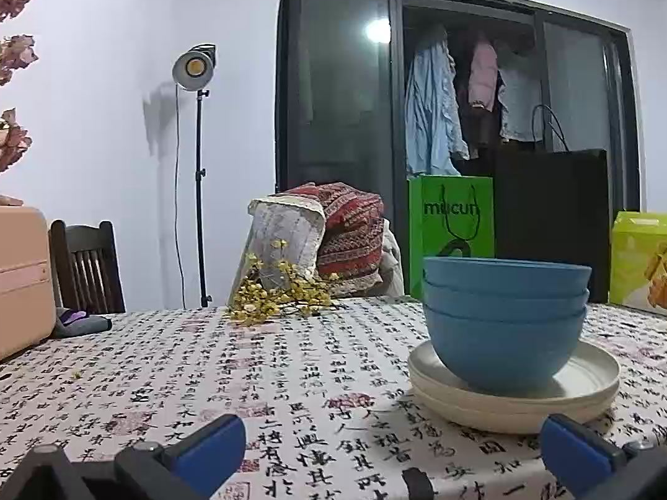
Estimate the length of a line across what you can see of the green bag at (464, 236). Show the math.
Physical size: about 19.0 cm
Opposite edges: (410, 236), (494, 236)
Apparent size = 494 - 410 = 84 px
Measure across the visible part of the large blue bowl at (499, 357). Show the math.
Physical size: about 12.0 cm
Opposite edges: (435, 350), (573, 352)
Apparent size = sqrt((573 - 435)^2 + (352 - 350)^2) = 138 px
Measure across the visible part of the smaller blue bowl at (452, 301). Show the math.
Physical size: about 13.9 cm
Opposite edges: (422, 298), (584, 307)
Apparent size = sqrt((584 - 422)^2 + (307 - 298)^2) = 162 px
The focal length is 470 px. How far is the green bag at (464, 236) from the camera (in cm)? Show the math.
Distance from the camera = focal length * physical size / apparent size = 470 * 19.0 / 84 = 106.3 cm
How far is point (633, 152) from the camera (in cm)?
279.6
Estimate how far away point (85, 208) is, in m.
1.189
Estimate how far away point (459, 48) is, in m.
2.988
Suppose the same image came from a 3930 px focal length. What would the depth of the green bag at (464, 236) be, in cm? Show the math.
Distance from the camera = focal length * physical size / apparent size = 3930 * 19.0 / 84 = 888.9 cm
